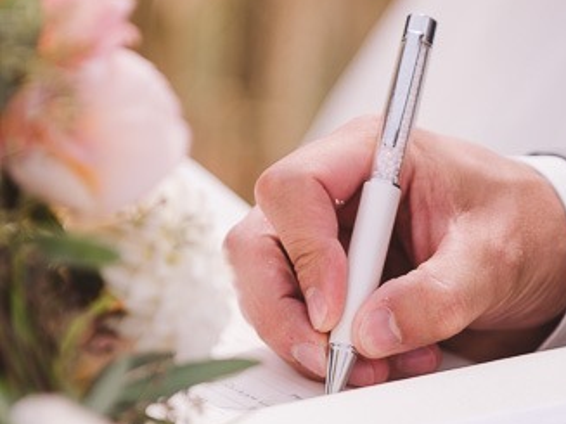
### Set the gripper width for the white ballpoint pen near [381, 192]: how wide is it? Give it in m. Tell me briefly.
The width across the white ballpoint pen near [381, 192] works out to 0.012 m.

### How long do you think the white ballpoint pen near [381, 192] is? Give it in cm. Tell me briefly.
Tip to tip, the white ballpoint pen near [381, 192] measures about 12.7 cm.

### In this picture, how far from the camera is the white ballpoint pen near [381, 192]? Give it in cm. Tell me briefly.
The white ballpoint pen near [381, 192] sits 66.7 cm from the camera.

